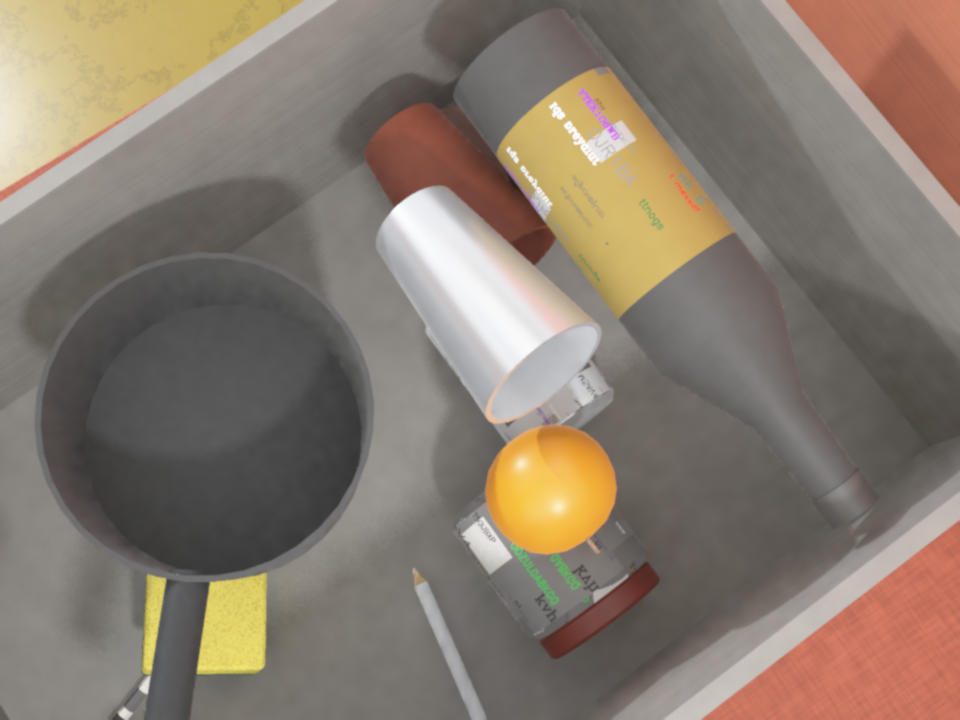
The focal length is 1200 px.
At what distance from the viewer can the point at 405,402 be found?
79.6cm

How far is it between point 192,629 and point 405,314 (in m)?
0.288

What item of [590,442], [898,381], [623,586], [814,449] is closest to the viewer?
[814,449]

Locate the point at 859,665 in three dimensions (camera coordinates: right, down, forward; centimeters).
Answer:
(24.1, 19.4, 76.3)

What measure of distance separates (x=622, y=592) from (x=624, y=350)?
180 millimetres

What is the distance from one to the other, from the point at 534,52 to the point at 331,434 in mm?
250

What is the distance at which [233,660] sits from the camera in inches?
28.19

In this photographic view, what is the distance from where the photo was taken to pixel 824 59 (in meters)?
0.608

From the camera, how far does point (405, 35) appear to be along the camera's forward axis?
0.701 m

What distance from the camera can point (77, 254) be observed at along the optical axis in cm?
67.5

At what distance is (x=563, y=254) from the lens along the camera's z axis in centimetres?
81.4

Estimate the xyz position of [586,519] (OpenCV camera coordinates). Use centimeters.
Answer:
(5.6, 8.4, 63.3)

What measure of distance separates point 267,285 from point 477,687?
0.956 feet

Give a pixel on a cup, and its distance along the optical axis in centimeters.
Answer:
(485, 304), 59.2 centimeters

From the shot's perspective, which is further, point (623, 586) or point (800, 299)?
point (800, 299)

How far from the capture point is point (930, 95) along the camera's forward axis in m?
0.702

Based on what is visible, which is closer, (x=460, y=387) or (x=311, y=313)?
(x=311, y=313)

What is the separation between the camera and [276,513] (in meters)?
0.694
